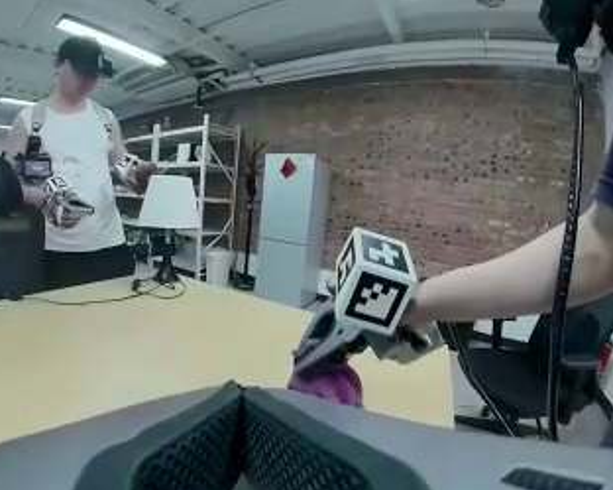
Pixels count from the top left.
Give the depth of the spot at (256, 187) relative to the camera.
[a] 3.6 m
[b] 5.7 m
a

What depth would a depth sensor at the camera report for the spot at (279, 241)?
[a] 25.2 m
[b] 2.9 m
[c] 5.9 m
[d] 12.2 m
b

Range to the spot at (191, 115)?
[a] 18.0 m
[b] 3.9 m
[c] 8.4 m
b

What's the 3D distance the spot at (272, 170) to the spot at (191, 115)?
[a] 9.6 m
[b] 2.0 m
[c] 4.4 m
b

In terms of depth, which comes first from the camera: the spot at (20, 274) or the spot at (272, 170)?
[a] the spot at (20, 274)
[b] the spot at (272, 170)
a

Range to the spot at (219, 8)?
[a] 2.3 m
[b] 1.3 m
a

Please tell me the depth of the spot at (59, 26) as seen from the camera.
[a] 16.1 m
[b] 7.5 m
[c] 1.6 m
[d] 3.5 m
c

